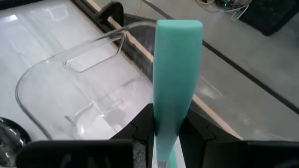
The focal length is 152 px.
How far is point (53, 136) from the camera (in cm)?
20.6
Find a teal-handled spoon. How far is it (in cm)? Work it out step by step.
Pixel: (176, 79)
Edge pixels: (153, 92), (193, 95)
Span in pixels = √((193 - 153)² + (95 - 92)²) = 40 px
Actual span ≈ 1.9 cm
Depth = focal length · actual span / span in pixels = 152 · 1.9 / 40 = 7.2 cm
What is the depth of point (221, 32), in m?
1.907
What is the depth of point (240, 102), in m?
1.352
